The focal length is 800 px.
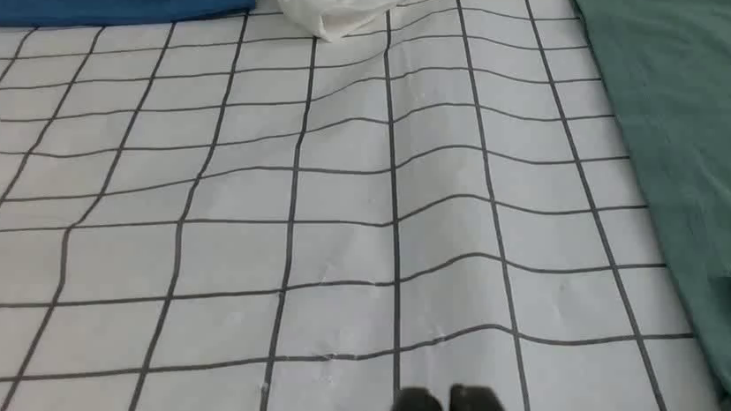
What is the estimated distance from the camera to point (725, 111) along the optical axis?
16.15 inches

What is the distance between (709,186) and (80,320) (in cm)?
28.3

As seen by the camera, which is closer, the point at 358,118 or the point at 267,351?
the point at 267,351

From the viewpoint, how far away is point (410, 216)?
1.194 ft

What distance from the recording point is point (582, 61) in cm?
46.9

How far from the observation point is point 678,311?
303 millimetres

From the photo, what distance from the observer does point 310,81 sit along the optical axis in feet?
1.566

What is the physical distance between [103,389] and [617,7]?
39.2 cm

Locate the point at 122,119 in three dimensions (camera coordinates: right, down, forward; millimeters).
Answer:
(-135, -47, 460)

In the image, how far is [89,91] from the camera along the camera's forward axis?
0.490m

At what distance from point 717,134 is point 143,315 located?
0.287 metres

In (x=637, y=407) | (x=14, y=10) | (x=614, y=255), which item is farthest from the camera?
(x=14, y=10)

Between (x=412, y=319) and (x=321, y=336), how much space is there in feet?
0.119

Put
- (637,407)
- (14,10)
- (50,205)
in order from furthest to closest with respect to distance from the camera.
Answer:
(14,10), (50,205), (637,407)

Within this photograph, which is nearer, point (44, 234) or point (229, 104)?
point (44, 234)

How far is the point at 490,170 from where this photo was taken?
379 millimetres

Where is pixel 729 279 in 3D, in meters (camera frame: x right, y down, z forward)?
(0.148, 0.030, 0.313)

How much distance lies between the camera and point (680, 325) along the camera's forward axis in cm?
29.8

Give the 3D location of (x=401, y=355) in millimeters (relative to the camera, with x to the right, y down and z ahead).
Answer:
(13, 57, 299)

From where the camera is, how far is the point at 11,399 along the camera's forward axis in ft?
1.001

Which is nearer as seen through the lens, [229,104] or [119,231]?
[119,231]

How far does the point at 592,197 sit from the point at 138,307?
20.7cm

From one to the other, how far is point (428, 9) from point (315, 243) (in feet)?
0.791
